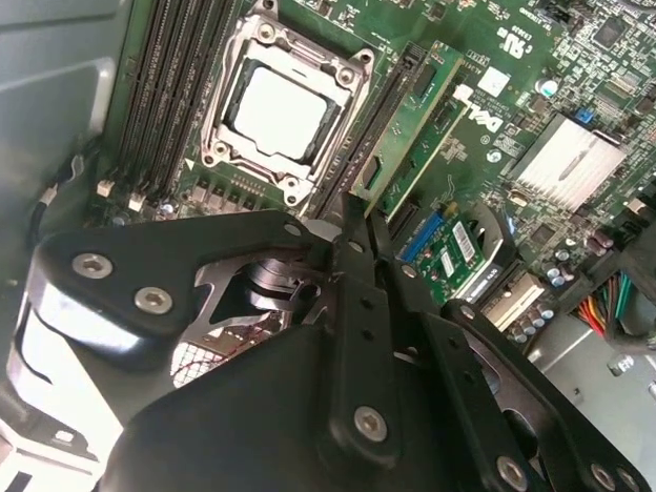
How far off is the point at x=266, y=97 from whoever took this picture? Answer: Estimated at 0.225 meters.
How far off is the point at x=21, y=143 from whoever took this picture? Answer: Estimated at 0.186 meters.
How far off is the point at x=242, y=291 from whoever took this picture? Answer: Estimated at 0.112 meters.
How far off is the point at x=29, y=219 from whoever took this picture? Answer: Estimated at 0.221 meters.
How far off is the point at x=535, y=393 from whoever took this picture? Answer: Estimated at 0.100 meters.
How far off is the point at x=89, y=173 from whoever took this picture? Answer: Estimated at 0.259 meters.
